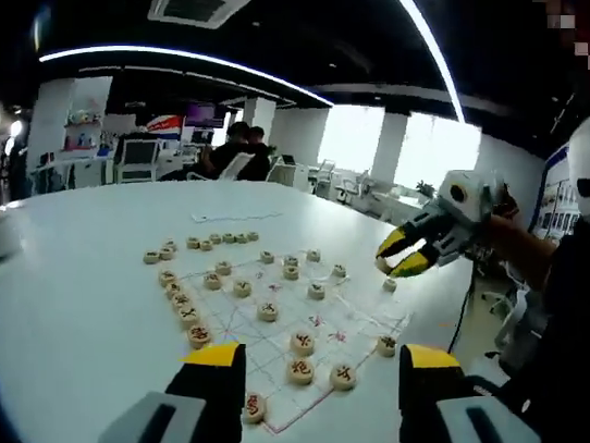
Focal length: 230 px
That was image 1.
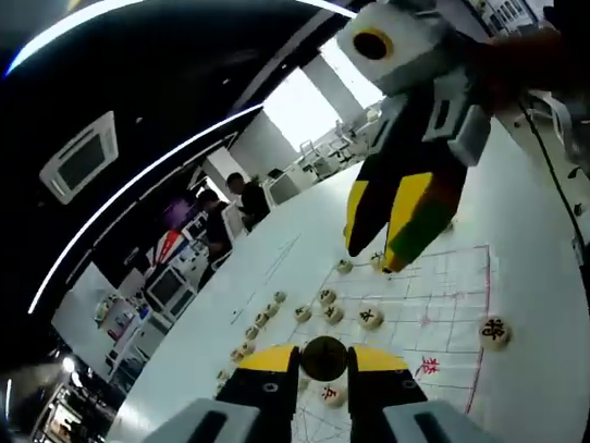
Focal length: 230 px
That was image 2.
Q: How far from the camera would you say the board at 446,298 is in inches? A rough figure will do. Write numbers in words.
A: Seven inches.
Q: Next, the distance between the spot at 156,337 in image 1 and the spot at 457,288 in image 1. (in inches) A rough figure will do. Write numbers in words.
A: Twenty-three inches.
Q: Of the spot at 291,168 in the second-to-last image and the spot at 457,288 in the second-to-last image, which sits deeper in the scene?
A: The spot at 291,168 in the second-to-last image.
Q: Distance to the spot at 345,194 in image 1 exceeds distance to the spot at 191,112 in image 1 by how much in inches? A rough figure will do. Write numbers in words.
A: Seventy-two inches.
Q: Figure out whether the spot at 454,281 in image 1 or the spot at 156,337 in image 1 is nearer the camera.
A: The spot at 156,337 in image 1.
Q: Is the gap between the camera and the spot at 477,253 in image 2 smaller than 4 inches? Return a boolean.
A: False
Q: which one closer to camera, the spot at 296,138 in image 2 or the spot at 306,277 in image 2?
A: The spot at 306,277 in image 2.
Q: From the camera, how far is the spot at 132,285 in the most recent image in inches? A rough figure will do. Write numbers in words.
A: One hundred seventy-six inches.
